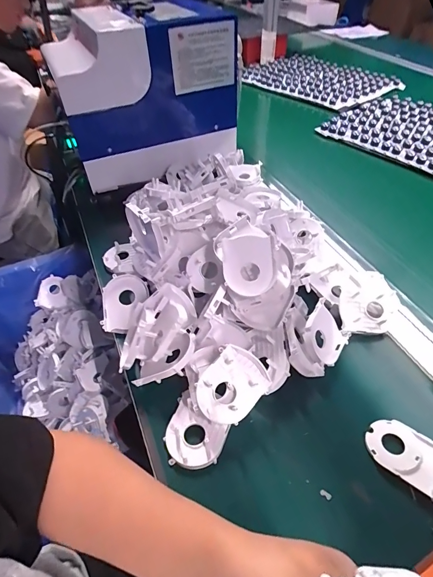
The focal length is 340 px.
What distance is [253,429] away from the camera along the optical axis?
391mm

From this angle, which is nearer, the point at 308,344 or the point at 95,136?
the point at 308,344

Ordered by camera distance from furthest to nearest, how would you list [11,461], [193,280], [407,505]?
[193,280] > [407,505] > [11,461]

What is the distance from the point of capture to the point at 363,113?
91.0cm

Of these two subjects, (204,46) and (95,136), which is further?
(95,136)

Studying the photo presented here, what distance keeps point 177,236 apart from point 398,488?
384 millimetres

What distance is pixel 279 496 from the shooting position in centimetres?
35.6

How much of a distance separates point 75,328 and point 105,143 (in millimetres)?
413

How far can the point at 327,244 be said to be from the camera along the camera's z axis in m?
0.543

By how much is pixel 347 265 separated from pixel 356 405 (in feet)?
0.714

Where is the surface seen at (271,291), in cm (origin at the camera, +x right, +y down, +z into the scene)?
(6.8, 0.4, 43.1)

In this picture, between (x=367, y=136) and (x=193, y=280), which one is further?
(x=367, y=136)

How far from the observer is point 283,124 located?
129.8 centimetres

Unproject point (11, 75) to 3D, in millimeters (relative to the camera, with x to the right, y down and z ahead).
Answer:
(-416, -433, 701)

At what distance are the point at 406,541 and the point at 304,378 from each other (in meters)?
0.178

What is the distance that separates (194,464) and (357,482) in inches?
6.67

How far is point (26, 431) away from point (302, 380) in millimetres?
303

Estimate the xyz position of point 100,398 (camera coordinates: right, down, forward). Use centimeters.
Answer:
(-21.5, 20.5, 64.1)

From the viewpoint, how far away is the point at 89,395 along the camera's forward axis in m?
0.646

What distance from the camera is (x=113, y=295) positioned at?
49.6 cm

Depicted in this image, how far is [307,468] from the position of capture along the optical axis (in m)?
0.366

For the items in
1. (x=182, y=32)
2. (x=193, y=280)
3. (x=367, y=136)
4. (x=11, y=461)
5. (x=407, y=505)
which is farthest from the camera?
(x=367, y=136)

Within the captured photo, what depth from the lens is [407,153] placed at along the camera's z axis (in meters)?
0.773
